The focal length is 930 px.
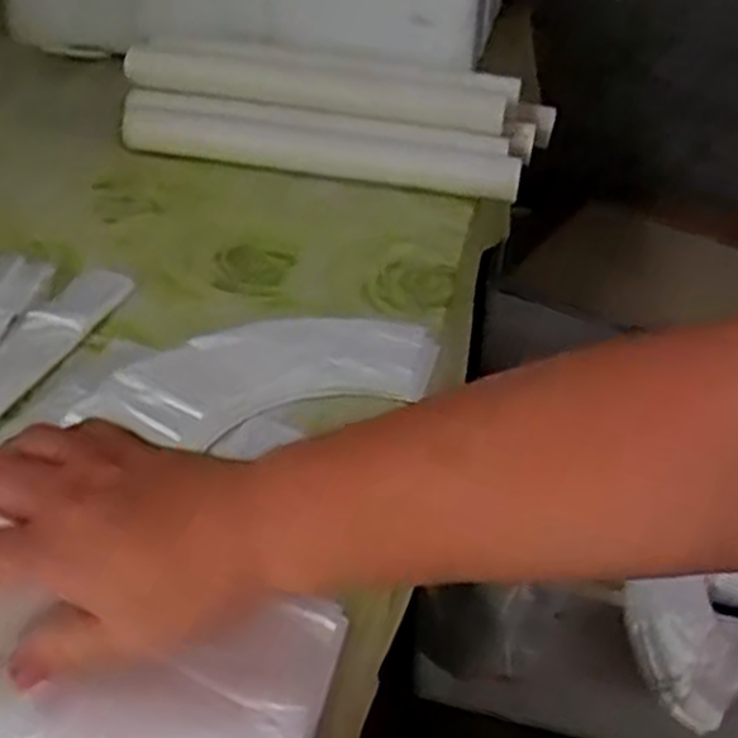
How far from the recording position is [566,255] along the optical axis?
1424 millimetres

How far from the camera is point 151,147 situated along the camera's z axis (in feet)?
2.857

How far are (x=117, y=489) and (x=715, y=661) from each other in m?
0.754

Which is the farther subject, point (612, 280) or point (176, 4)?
point (612, 280)

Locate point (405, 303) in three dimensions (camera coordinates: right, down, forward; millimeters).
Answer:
(28, -49, 694)

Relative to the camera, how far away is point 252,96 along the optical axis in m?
0.878

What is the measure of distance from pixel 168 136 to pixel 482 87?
292 mm

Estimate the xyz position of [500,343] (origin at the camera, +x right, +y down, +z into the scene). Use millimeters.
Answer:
(184, -35, 1282)

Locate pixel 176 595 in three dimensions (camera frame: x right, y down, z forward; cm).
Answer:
(-7.7, 9.1, 37.3)

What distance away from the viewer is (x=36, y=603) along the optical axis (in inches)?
15.68

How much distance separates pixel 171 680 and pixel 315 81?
24.53 inches

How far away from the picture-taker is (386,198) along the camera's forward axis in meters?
0.835

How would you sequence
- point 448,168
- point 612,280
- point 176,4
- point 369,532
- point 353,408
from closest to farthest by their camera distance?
point 369,532
point 353,408
point 448,168
point 176,4
point 612,280

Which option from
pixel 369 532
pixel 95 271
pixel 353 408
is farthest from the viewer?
pixel 95 271

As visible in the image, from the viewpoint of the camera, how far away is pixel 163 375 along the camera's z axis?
0.592 meters

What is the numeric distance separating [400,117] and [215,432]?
0.424 m

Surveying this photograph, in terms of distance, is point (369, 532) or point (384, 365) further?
point (384, 365)

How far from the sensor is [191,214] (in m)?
0.788

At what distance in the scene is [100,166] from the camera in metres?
0.838

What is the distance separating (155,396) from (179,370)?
2.6 centimetres

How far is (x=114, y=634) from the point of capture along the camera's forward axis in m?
0.382

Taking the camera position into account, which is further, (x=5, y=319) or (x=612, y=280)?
(x=612, y=280)

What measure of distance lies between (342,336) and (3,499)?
276 millimetres
